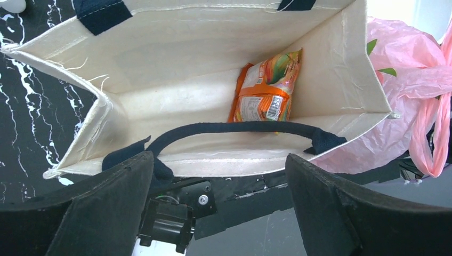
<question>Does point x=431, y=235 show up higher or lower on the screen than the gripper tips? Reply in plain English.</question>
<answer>Point x=431, y=235 is lower in the picture.</answer>
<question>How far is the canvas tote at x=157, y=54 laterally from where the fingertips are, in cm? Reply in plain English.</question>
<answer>For the fingers to line up with the canvas tote at x=157, y=54, the hand should shift 8.8 cm to the left.</answer>
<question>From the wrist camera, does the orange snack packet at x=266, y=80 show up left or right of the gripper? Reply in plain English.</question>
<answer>To line up with the orange snack packet at x=266, y=80, the gripper must shift right.</answer>
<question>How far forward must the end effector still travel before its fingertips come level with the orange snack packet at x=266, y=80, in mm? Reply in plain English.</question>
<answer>Projected onto the approach axis, the distance from the fingertips to the orange snack packet at x=266, y=80 comes to 226 mm.</answer>
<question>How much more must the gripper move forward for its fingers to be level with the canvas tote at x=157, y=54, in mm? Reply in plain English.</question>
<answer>Along the tool axis, the canvas tote at x=157, y=54 sits beyond the tool tip by 205 mm.</answer>
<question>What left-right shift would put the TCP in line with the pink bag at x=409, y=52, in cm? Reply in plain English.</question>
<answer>With respect to the gripper tips, the lateral displacement of the pink bag at x=409, y=52 is 26.5 cm to the right.</answer>
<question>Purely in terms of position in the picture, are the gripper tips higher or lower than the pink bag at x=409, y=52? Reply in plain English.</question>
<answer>The gripper tips are lower in the picture.</answer>
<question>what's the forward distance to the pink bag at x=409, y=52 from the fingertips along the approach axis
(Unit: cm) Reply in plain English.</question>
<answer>Along the gripper's pointing direction, the pink bag at x=409, y=52 lies ahead of the fingertips by 20.7 cm.</answer>
